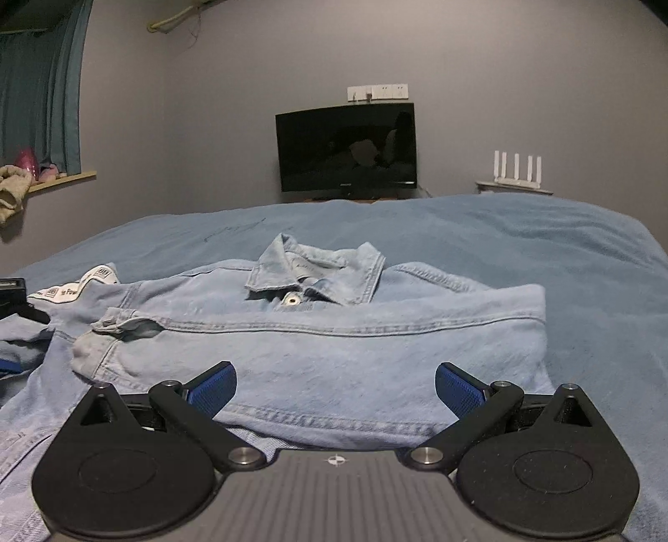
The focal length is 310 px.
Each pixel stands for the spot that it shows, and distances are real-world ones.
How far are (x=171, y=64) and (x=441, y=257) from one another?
2.466 m

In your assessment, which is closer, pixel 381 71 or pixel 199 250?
pixel 199 250

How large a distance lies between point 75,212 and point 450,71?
2.326m

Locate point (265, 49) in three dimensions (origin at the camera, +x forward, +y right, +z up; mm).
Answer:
(1476, -444, 1502)

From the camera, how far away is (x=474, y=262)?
0.463 metres

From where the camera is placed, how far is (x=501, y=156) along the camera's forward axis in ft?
4.587

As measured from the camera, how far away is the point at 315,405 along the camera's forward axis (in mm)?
222

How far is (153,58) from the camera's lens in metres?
1.581

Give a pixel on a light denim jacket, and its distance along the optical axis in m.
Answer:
(317, 350), 0.267 m

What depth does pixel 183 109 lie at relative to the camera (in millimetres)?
1750

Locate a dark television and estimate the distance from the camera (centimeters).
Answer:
(346, 146), 147.1 centimeters

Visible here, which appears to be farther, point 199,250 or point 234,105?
point 234,105

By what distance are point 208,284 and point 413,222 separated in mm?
449

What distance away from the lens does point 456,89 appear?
1328 millimetres

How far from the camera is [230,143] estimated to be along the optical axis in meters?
1.759

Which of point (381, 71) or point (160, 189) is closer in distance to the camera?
point (381, 71)

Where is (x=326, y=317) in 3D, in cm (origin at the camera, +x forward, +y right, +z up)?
(31.0, -1.0, -2.8)

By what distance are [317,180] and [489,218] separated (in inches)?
44.16

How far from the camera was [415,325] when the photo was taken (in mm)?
274
